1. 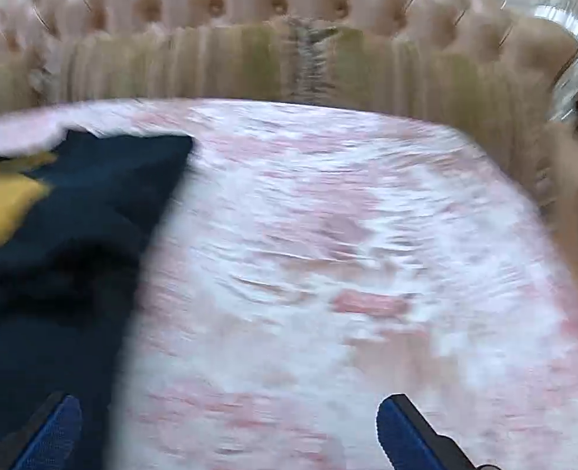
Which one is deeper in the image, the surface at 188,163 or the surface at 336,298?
The surface at 188,163.
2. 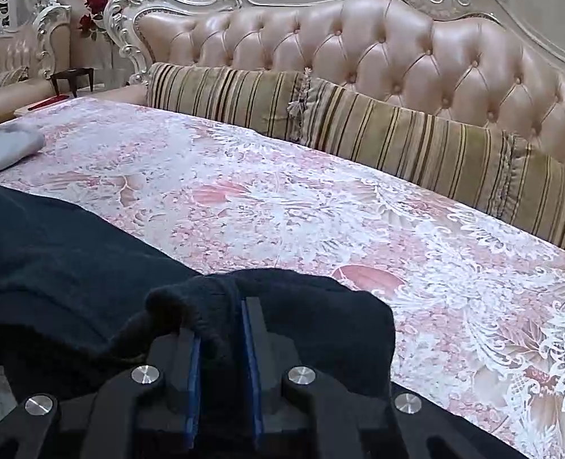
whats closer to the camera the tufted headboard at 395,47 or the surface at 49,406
The surface at 49,406.
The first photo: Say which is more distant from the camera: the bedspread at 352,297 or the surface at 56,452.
The bedspread at 352,297.
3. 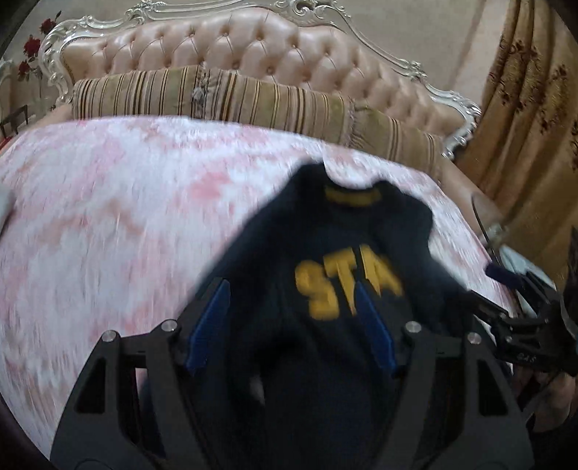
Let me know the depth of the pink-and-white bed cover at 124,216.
Roughly 21.6 centimetres.
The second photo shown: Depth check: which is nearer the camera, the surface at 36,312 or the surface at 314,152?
The surface at 36,312.
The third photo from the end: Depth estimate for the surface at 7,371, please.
Roughly 12.2 centimetres.
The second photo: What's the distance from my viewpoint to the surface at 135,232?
Roughly 36.9 centimetres.
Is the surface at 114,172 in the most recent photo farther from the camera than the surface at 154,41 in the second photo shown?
No.
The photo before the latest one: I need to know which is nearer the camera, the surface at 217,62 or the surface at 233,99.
The surface at 233,99.
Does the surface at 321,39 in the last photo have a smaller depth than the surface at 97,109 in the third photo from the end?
No.
